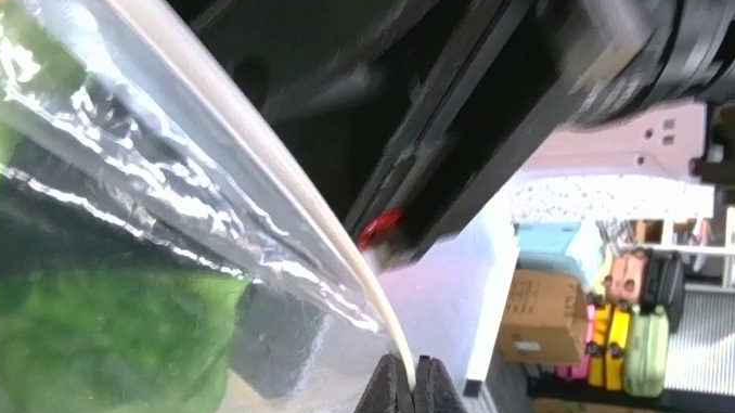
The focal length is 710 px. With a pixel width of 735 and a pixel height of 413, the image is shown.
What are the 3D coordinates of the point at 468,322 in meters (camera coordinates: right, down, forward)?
(0.148, 0.168, 1.001)

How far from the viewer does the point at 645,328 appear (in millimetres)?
3953

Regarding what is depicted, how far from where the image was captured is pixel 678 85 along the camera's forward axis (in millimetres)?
148

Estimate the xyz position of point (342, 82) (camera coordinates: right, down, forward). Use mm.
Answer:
(-3, -17, 102)

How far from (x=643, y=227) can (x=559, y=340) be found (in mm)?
1285

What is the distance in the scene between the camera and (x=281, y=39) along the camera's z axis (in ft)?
0.328

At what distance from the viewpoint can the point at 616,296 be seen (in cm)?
404.1

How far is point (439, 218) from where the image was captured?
143 mm

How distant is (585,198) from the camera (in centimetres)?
279.5

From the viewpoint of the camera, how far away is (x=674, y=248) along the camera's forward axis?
423.5 cm

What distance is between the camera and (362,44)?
0.092 meters

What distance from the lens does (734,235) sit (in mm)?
4137

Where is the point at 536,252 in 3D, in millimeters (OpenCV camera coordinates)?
(874, 237, 3582)
